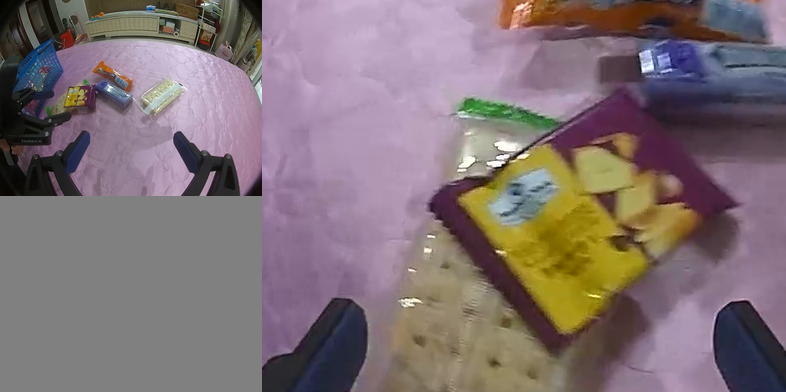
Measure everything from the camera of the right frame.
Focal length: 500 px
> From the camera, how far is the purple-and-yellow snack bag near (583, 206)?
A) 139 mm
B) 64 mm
A
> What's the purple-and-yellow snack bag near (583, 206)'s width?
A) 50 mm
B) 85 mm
A
